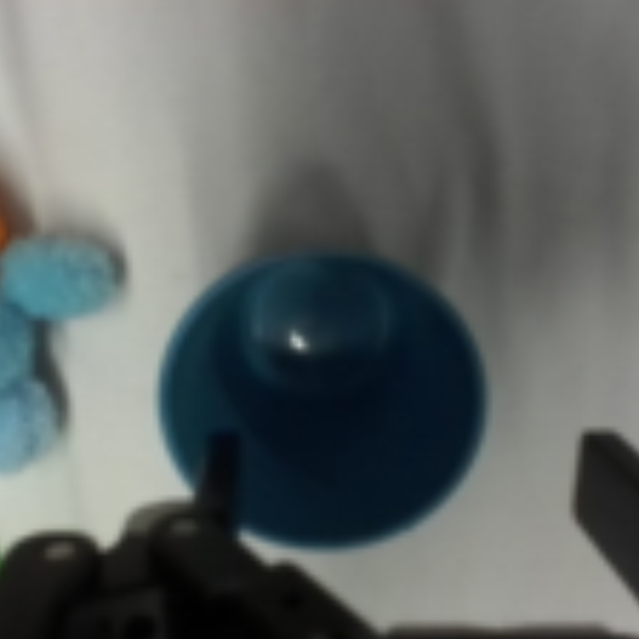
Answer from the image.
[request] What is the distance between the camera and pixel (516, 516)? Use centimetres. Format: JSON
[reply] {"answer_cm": 25.9}
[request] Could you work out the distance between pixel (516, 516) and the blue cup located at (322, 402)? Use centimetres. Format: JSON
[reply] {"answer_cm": 8.9}
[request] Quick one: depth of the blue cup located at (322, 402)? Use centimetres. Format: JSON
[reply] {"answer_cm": 23.7}
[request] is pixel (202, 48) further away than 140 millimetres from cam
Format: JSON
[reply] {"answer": true}
